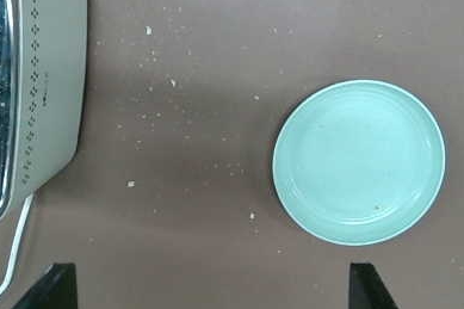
1. If the camera pans steadily, which direction, right or left, keeps the blue plate at [360, 158] in view the longest?
right
2. Should the camera swing left or right to bring the blue plate at [360, 158] toward the centre of the view?
right
